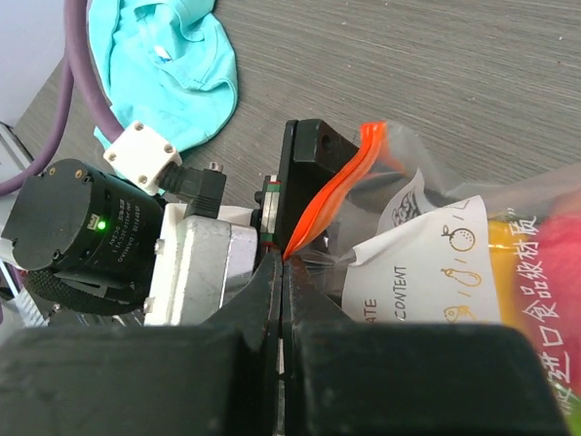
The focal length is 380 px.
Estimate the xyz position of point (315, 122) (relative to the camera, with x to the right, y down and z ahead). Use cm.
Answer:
(1.1, -4.4, 17.6)

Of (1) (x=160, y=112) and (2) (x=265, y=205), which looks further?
(1) (x=160, y=112)

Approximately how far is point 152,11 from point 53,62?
30.8cm

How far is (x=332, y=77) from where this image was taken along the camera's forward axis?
1.187ft

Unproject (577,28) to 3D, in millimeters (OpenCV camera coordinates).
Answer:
(207, -137, 275)

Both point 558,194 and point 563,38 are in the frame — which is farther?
point 563,38

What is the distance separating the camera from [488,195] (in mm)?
260

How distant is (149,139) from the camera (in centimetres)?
12.9

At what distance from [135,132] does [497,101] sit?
0.265 m

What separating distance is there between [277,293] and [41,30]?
76.9cm

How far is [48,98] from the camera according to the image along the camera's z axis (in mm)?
615

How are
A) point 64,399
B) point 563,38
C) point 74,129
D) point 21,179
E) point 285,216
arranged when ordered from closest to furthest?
point 64,399 → point 285,216 → point 21,179 → point 563,38 → point 74,129

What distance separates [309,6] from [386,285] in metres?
0.365

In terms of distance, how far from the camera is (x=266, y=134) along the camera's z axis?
14.84 inches

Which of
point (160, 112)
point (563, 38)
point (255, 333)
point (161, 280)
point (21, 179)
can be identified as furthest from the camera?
point (160, 112)

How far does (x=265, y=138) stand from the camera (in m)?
0.376

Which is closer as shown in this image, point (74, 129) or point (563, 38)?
point (563, 38)

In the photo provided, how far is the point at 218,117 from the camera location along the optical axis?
0.405 meters

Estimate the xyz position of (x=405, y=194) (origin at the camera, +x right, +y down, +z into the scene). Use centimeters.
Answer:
(5.7, -1.2, 19.2)

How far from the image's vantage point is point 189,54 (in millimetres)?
457

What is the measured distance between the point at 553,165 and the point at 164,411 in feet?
0.970

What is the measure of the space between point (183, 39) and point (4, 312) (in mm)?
415

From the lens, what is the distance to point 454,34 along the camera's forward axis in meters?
0.318
